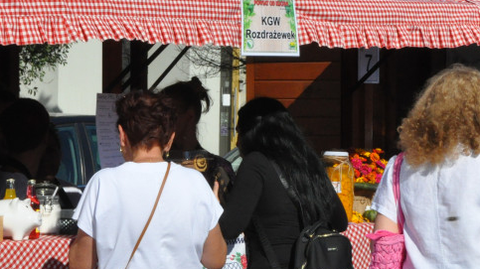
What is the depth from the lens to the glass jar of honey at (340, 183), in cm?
682.0
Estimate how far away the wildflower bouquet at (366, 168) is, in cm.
739.8
